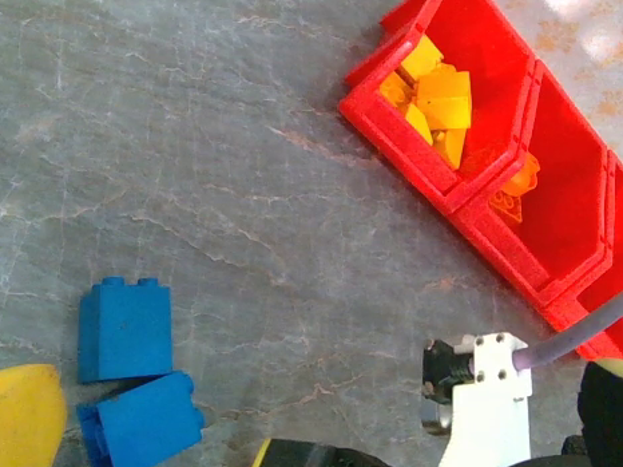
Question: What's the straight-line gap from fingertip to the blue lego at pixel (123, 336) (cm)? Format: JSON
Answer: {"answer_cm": 15.4}

